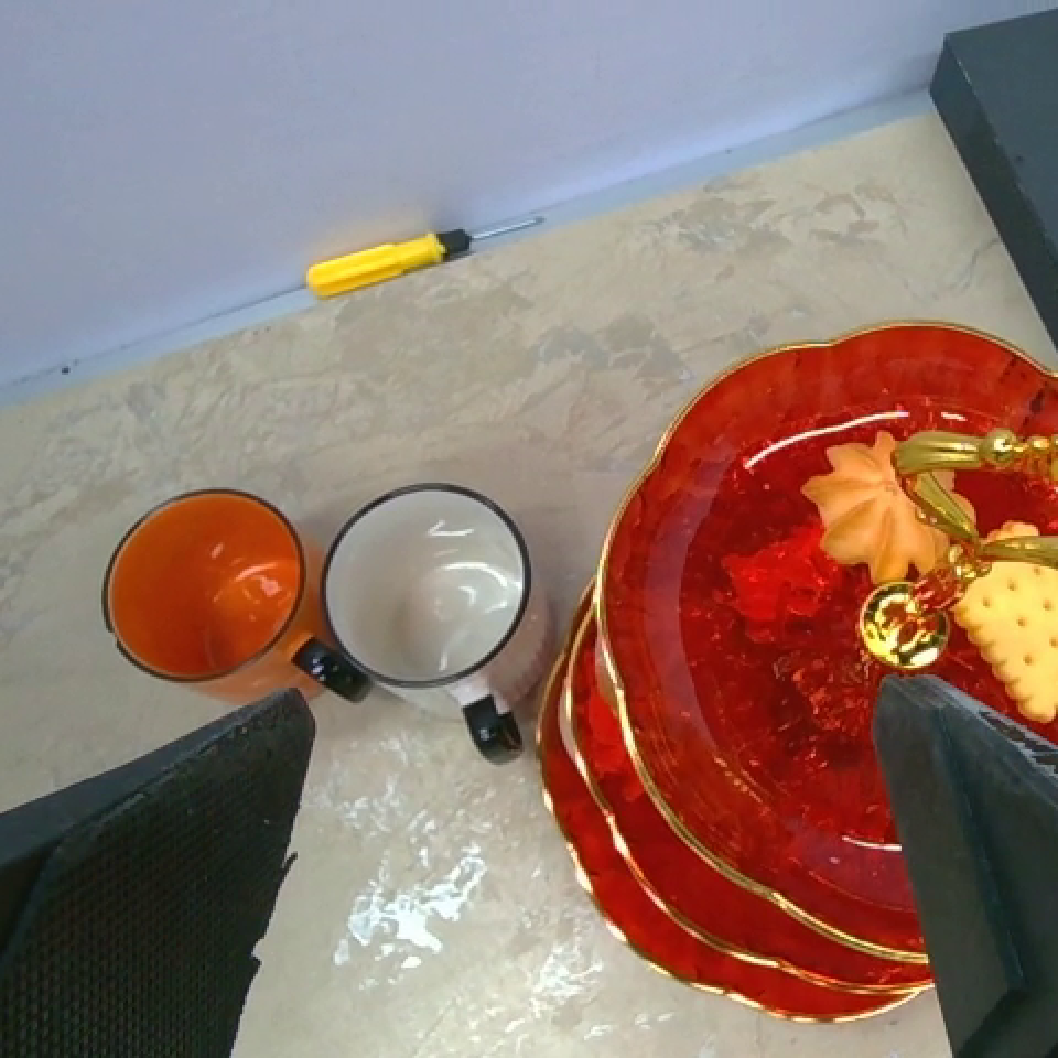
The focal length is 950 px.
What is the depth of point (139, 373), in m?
0.540
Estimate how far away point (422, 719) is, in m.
0.469
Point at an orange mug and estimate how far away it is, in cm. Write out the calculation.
Pixel: (219, 571)
Opposite edges: (104, 601), (319, 593)
Apparent size = √((319 - 104)² + (601 - 593)²) = 215 px
Physical size ≈ 9.3 cm
Distance = focal length × physical size / apparent size = 950 × 9.3 / 215 = 41.1 cm
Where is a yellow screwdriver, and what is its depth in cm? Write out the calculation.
Pixel: (342, 274)
Opposite edges: (307, 284), (540, 217)
Apparent size = √((540 - 307)² + (284 - 217)²) = 242 px
Physical size ≈ 14.5 cm
Distance = focal length × physical size / apparent size = 950 × 14.5 / 242 = 56.9 cm
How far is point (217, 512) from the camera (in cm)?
42.5
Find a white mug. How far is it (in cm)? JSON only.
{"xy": [433, 594], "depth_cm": 48.1}
